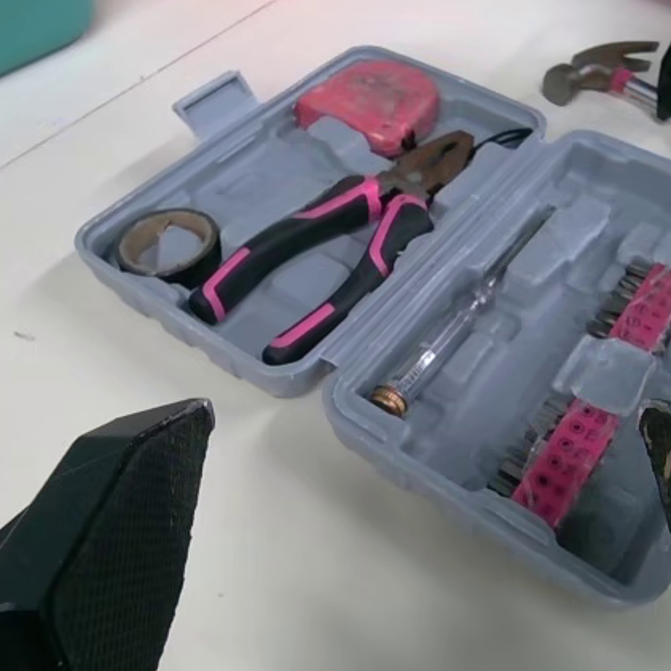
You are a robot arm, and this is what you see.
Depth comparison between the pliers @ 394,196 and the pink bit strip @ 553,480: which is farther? the pliers
